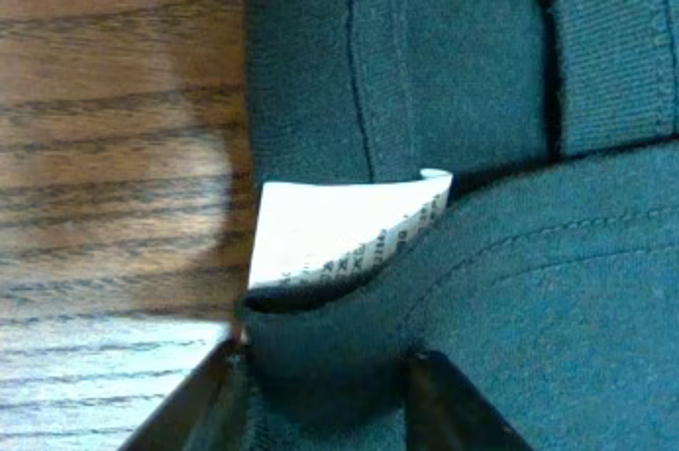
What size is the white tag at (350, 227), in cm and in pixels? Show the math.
Real span: about 2.7 cm
Opposite edges: (255, 236), (435, 220)
Span in the image = sqrt((435 - 255)^2 + (236 - 220)^2) = 181 px
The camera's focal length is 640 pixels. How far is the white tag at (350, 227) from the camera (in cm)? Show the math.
Depth = focal length * real span / span in the image = 640 * 2.7 / 181 = 9.5 cm
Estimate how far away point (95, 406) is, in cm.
10.7
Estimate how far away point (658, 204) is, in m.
0.103
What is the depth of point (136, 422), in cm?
10.9
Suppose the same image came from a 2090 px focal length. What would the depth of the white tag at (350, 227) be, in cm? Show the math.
Depth = focal length * real span / span in the image = 2090 * 2.7 / 181 = 31.2 cm
